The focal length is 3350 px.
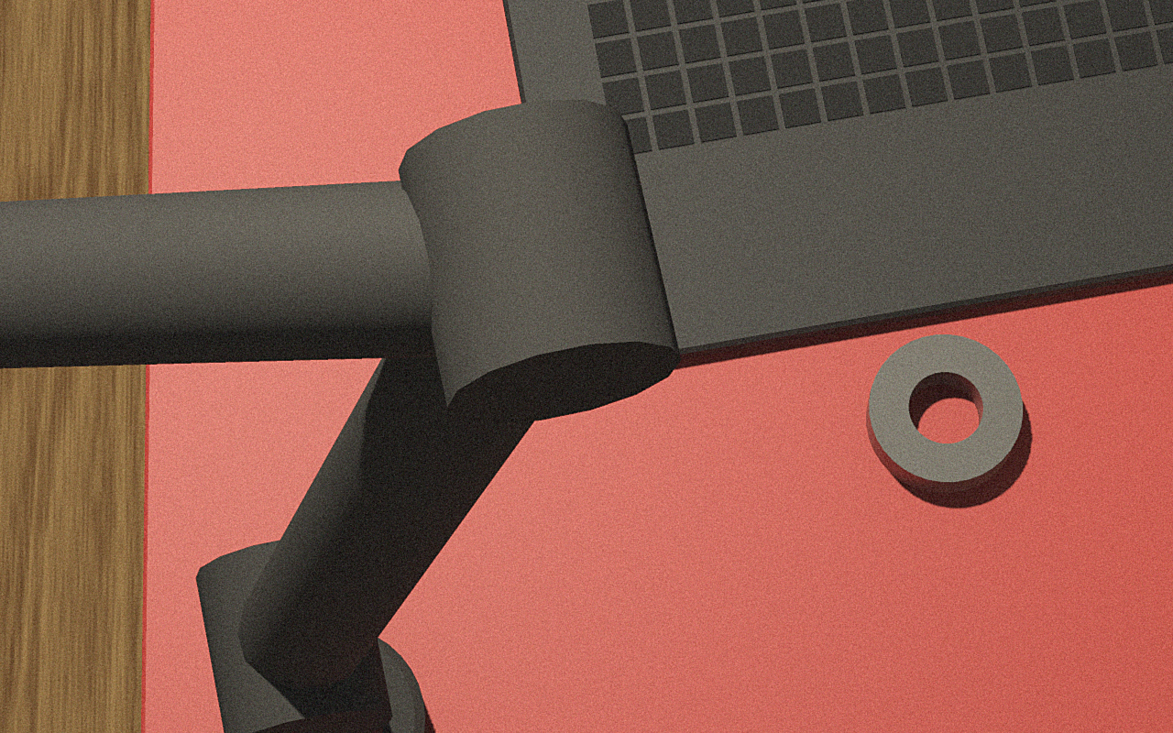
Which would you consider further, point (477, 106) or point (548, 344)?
point (477, 106)

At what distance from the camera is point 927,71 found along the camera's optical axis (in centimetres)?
148.5

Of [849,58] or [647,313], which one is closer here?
[647,313]

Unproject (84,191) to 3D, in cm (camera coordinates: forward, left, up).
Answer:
(239.7, 35.9, 12.6)

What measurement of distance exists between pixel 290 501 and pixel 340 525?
40.0 centimetres

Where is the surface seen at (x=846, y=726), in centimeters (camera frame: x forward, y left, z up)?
(141.4, -11.0, -15.2)

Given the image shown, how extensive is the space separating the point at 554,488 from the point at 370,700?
0.801 ft

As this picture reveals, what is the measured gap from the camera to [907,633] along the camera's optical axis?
56.12 inches

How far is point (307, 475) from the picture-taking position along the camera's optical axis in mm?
1448

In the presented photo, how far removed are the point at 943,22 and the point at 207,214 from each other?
0.654 meters

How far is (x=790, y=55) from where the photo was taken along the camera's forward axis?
4.880ft

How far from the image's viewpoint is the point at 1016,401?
143.4 cm

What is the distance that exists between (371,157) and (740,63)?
0.169 metres

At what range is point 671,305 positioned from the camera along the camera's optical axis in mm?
1456

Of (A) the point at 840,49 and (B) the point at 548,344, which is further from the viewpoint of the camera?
(A) the point at 840,49

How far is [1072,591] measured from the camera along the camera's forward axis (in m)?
1.430

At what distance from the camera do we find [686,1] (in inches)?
58.88

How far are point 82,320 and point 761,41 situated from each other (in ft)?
2.053

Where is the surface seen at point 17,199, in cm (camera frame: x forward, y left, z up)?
(239.6, 40.7, 12.0)

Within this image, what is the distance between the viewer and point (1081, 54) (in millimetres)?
1486

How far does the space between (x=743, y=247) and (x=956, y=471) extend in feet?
0.447
